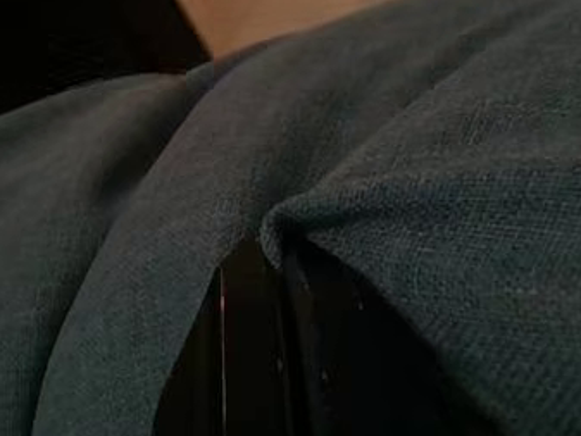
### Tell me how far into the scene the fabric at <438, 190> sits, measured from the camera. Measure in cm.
9.4 cm

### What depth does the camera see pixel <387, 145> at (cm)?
10.8 cm

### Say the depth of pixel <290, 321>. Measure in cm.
9.0 cm

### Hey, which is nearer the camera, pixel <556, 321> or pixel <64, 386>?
pixel <556, 321>

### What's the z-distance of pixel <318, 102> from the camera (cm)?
13.9 cm

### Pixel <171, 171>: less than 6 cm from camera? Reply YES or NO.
NO

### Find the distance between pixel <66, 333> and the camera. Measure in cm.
11.3 cm

